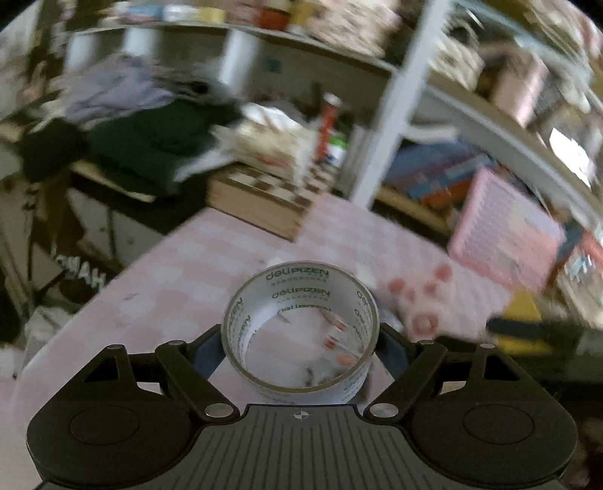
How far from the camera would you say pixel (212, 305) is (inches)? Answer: Roughly 10.6in
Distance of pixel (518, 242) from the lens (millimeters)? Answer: Roughly 523mm
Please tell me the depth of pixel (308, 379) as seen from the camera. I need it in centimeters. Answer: Roughly 23.9cm
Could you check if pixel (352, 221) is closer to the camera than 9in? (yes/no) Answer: No
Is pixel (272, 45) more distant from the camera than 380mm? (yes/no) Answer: Yes
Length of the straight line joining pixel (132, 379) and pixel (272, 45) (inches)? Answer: Roughly 36.2in
